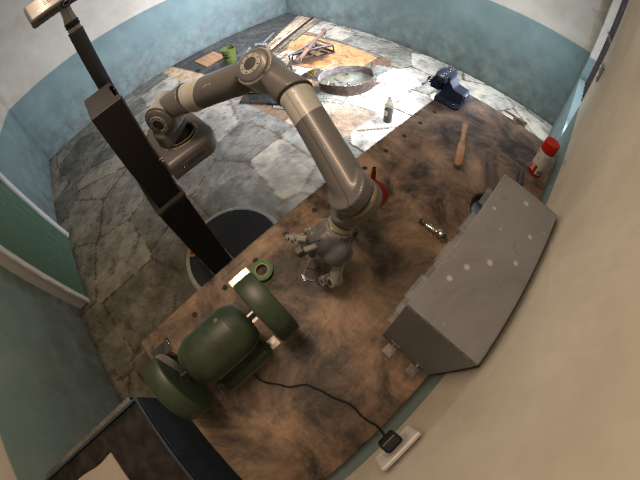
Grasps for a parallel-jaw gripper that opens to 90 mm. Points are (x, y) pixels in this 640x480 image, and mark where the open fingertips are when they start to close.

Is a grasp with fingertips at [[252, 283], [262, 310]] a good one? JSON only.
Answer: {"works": false, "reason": "too_narrow"}

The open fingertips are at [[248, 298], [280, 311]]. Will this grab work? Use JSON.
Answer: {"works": false, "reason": "too_narrow"}

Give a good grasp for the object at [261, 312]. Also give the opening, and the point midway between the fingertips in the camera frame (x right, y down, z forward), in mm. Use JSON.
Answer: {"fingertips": [[250, 316], [277, 292]], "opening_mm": 73, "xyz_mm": [-113, 131, 577]}

